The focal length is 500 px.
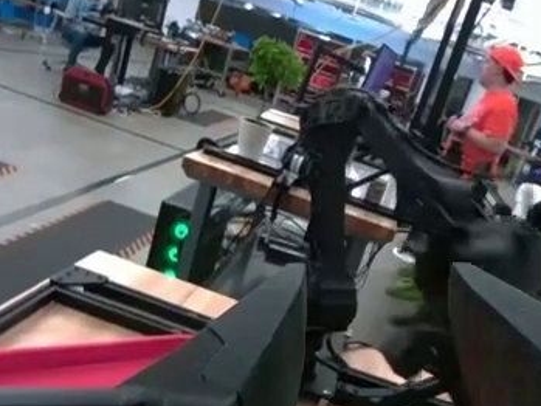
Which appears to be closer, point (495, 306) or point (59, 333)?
point (495, 306)

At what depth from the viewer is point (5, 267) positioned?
2412mm

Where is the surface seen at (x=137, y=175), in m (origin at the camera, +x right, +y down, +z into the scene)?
(-0.990, -0.206, 3.972)

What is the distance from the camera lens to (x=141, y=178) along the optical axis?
3.954 metres

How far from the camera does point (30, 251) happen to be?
259.1 cm

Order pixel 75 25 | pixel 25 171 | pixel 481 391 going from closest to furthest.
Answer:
pixel 481 391, pixel 25 171, pixel 75 25

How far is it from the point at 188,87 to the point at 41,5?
5.958 feet

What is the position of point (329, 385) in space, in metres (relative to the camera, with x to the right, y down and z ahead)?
(0.085, 0.259, 0.708)

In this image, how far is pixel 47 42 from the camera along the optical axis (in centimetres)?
620.9

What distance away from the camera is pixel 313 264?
69.3cm

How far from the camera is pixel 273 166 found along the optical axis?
74.10 inches

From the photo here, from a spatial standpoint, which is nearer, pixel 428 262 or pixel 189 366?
pixel 189 366

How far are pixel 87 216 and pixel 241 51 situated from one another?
3.375m

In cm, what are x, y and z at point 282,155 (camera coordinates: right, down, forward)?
(5.1, -17.0, 182.0)

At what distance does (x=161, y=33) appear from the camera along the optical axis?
18.833ft

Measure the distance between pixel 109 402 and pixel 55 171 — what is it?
12.729 ft

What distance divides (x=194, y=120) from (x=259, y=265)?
341.0 centimetres

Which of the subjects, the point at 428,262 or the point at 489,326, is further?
the point at 428,262

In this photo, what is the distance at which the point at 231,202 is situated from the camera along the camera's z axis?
218.8 centimetres

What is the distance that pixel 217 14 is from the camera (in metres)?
5.802

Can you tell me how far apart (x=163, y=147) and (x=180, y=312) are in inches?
165.83

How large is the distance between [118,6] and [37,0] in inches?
36.24

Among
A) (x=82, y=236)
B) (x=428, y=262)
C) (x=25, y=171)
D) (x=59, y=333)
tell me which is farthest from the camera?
(x=25, y=171)
